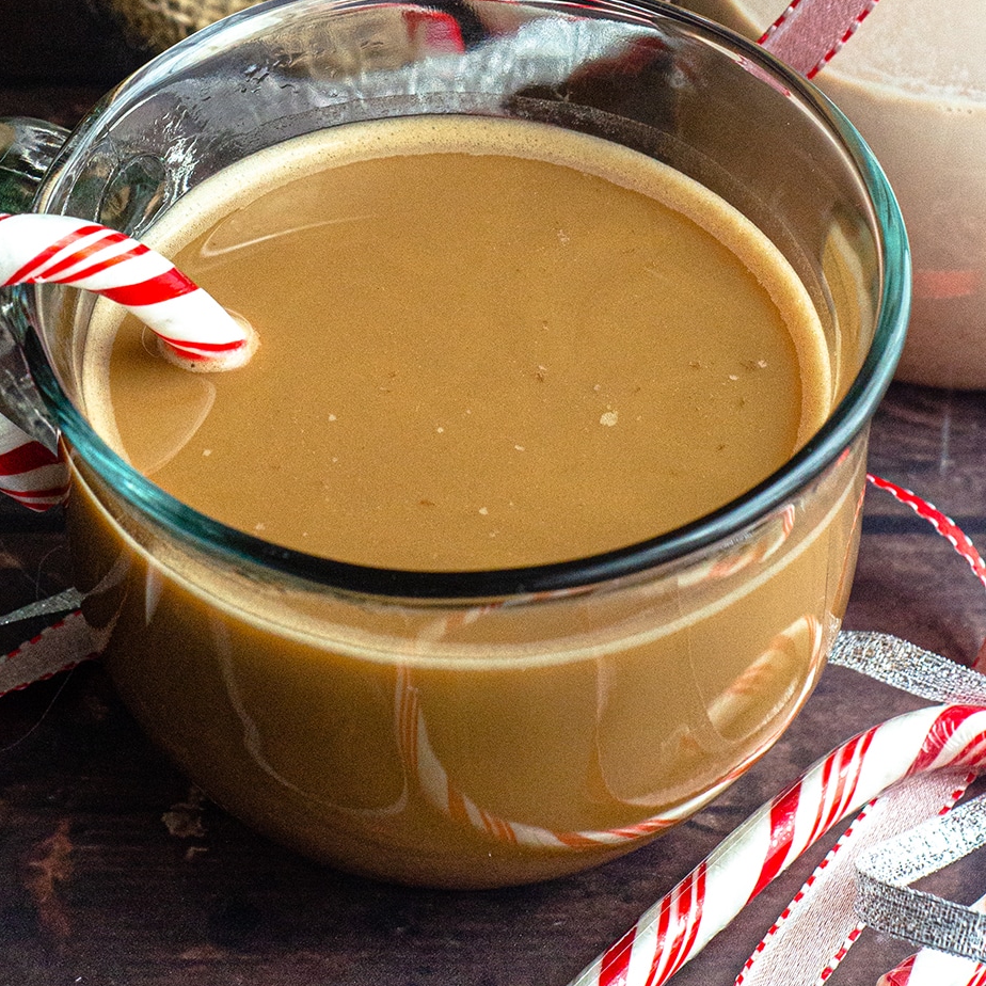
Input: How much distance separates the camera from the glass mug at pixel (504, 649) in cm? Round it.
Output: It's 37 cm away.
